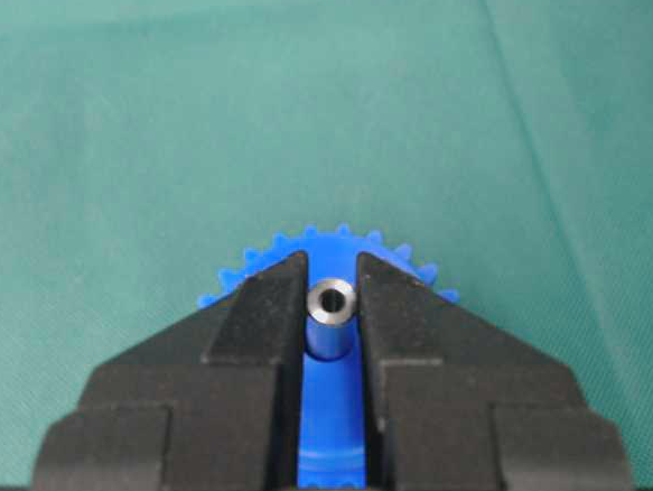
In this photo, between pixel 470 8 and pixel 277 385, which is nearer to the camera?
pixel 277 385

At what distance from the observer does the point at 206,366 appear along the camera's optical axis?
9.4 centimetres

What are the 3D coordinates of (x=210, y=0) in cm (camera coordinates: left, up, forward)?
(4.7, 9.8, 29.3)

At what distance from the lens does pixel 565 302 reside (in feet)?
0.752

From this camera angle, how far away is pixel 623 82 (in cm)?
26.8

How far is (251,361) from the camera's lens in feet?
0.315

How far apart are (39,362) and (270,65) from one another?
13.5cm

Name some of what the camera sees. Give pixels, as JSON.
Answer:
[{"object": "thin silvery-grey metal shaft", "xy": [332, 318]}]

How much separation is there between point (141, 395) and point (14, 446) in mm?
152

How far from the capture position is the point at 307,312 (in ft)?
0.499

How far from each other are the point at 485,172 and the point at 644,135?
5.9cm

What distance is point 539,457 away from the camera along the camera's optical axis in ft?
0.258

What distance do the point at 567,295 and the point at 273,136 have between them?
11.5cm

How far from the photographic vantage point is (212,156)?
25.9cm

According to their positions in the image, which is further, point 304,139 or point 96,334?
point 304,139

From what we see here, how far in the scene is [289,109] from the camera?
10.53 inches

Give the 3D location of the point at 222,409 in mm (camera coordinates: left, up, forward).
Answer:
(12, -19, 83)

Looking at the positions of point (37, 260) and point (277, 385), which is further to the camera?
point (37, 260)
